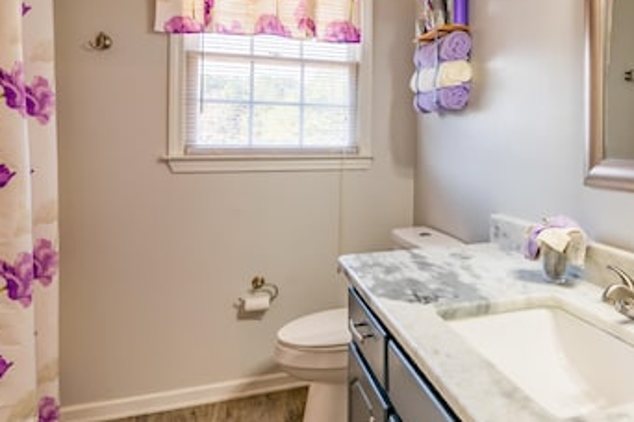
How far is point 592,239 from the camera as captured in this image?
116 centimetres

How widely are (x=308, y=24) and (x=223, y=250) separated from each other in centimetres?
115

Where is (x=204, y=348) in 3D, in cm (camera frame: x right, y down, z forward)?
(-48, 61, 244)

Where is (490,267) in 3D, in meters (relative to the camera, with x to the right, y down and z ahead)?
(0.50, 0.16, 1.30)

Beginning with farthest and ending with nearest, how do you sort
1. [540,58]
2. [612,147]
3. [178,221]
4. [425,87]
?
[178,221]
[425,87]
[540,58]
[612,147]

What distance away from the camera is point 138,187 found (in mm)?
2294

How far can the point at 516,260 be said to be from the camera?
4.48ft

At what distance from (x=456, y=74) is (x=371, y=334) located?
3.53ft

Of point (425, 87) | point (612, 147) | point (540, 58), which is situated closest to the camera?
point (612, 147)

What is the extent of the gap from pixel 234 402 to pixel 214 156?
115 cm

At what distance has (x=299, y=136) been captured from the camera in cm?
239

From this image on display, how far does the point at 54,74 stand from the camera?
2.08 m

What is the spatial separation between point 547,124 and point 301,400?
174 cm

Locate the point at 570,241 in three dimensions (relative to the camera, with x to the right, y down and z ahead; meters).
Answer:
(0.63, 0.08, 1.08)

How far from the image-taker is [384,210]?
248 centimetres

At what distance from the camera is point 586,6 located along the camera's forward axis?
1092 millimetres

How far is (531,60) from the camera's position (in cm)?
139

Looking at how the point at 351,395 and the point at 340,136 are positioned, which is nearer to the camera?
the point at 351,395

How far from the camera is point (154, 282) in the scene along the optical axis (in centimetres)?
236

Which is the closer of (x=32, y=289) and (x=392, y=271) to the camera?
(x=392, y=271)

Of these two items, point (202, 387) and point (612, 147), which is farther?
point (202, 387)

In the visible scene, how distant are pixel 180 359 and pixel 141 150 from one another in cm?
97

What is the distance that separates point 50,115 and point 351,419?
5.10 ft
